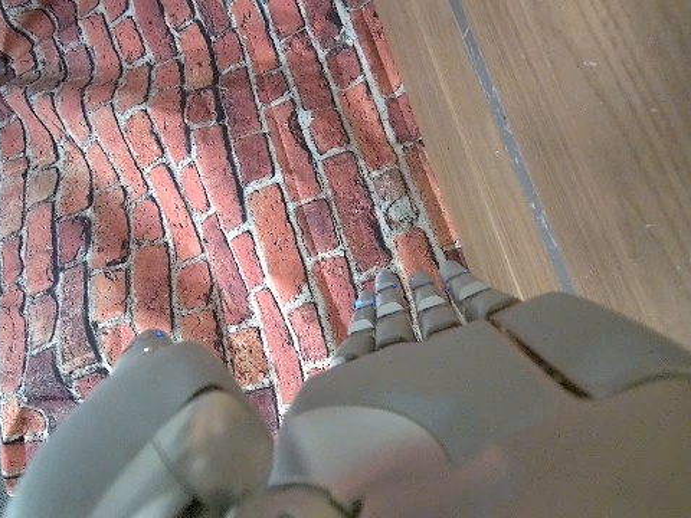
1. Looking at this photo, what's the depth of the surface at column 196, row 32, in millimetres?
706 millimetres.
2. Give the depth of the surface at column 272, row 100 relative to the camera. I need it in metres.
0.599 metres.
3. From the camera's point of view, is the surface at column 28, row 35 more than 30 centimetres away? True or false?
True.
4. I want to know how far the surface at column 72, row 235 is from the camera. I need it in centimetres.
61.1 centimetres.
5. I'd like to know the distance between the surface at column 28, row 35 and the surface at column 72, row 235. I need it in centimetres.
53.7 centimetres.
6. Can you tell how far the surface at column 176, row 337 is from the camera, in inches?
21.0 inches.
